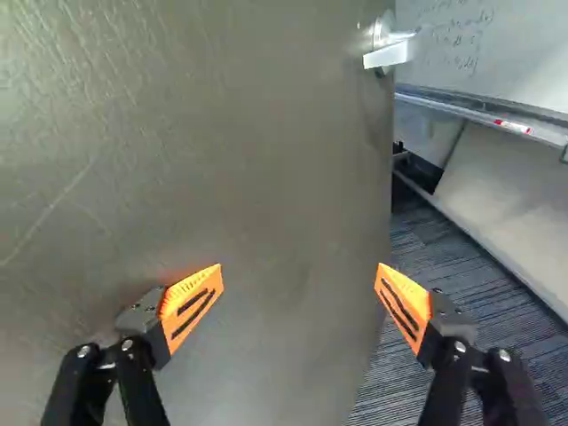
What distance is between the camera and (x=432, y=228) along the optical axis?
1267 millimetres

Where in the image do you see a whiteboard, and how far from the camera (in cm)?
(497,45), 72.8 cm

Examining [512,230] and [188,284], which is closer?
[188,284]

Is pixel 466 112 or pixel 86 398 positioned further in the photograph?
pixel 466 112

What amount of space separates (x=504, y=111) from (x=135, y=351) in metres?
1.210

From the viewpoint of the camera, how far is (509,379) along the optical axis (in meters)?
0.087

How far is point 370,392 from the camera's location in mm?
767

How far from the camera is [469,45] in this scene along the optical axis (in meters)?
0.833

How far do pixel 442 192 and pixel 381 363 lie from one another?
1.048m

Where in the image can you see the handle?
(388, 49)

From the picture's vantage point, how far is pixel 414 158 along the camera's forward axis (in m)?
1.819

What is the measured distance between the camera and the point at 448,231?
1.223m

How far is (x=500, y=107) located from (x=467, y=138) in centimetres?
29.5

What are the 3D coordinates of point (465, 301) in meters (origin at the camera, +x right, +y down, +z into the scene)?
(0.765, 0.350, 0.920)

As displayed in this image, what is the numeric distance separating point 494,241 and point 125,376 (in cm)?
139.1

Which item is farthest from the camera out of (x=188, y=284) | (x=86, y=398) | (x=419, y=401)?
(x=419, y=401)

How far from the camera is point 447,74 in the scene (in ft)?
3.262

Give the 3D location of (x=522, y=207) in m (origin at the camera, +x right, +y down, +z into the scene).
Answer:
(0.981, -0.063, 0.876)

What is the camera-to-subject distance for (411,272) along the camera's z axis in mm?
1090
